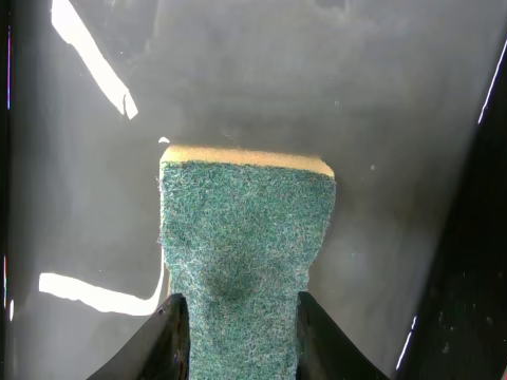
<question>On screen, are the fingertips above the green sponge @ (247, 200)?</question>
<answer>no</answer>
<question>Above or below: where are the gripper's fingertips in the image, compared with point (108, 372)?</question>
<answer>above</answer>
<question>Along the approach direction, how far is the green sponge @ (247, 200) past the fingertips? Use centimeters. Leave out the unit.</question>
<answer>1.9</answer>
